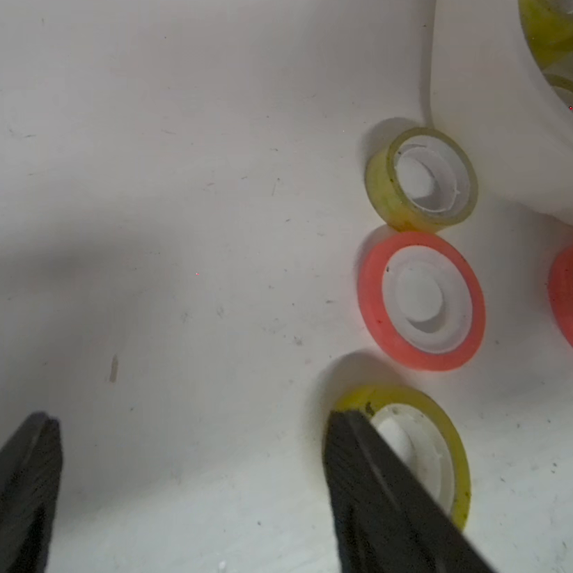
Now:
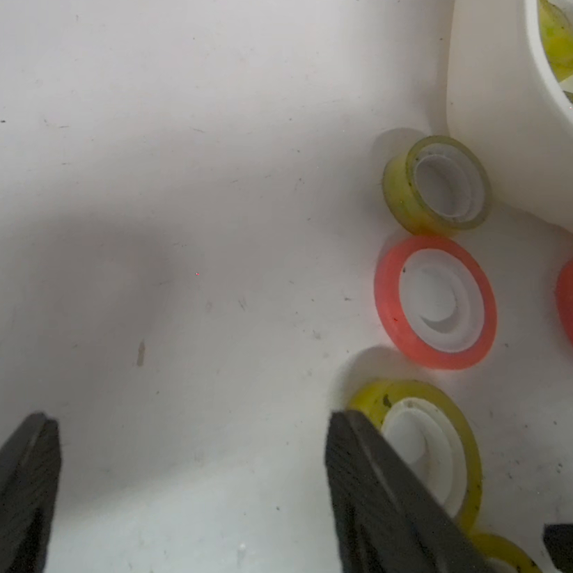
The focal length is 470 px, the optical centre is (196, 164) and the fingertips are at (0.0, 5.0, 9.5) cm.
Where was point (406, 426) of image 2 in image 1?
[392, 432]
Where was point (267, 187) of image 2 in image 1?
[243, 189]
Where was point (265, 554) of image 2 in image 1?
[247, 572]
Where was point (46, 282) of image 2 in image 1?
[15, 298]
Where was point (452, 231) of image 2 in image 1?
[438, 226]
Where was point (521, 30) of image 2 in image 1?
[503, 16]
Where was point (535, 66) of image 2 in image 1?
[517, 54]
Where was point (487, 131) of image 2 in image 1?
[471, 122]
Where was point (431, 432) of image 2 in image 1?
[416, 438]
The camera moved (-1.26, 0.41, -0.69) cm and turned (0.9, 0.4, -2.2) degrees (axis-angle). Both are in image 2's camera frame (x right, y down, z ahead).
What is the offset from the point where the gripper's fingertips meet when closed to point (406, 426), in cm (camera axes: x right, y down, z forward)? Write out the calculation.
Same point in image 1: (392, 432)
Lens distortion: small
With the camera's turn undone = (392, 432) rotated by (-0.9, -0.4, 2.2) degrees = (379, 448)
Parallax in x = 379 − 406 = -27 px
Pixels from centre = 379 − 196 = 183 px
Depth = (focal length × move right − pixels from centre × move ahead) ÷ parallax = (470 × (-1.26) − 183 × (-0.69)) ÷ (-27) = (-592.2 − (-126.27)) ÷ (-27) = -465.93 ÷ (-27) = 17.3 cm
Right of the camera ≈ 7.8 cm
Down from the camera ≈ 9.1 cm
Offset = (right, down, depth) − fingertips = (7.8, 9.1, 17.3) − (0.0, 5.0, 9.5) = (7.8, 4.1, 7.8) cm
Would closing now pinch that exact spot? no
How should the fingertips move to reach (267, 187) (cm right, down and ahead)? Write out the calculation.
Same point in image 1: (243, 189)
Lens distortion: small
With the camera's turn undone = (243, 189) rotated by (-0.9, -0.4, 2.2) degrees = (239, 198)
Parallax in x = 239 − 267 = -28 px
Pixels from centre = 239 − 196 = 43 px
Depth = (focal length × move right − pixels from centre × move ahead) ÷ parallax = (470 × (-1.26) − 43 × (-0.69)) ÷ (-28) = (-592.2 − (-29.67)) ÷ (-28) = -562.53 ÷ (-28) = 20.1 cm
Right of the camera = (x − centre x) × depth ÷ focal length = (267 − 196) × 20.1 ÷ 470 = 3.0 cm
Down from the camera = (y − centre y) × depth ÷ focal length = (187 − 164) × 20.1 ÷ 470 = 1.0 cm
Offset = (right, down, depth) − fingertips = (3.0, 1.0, 20.1) − (0.0, 5.0, 9.5) = (3.0, -4.0, 10.6) cm
Would closing now pinch that exact spot? no
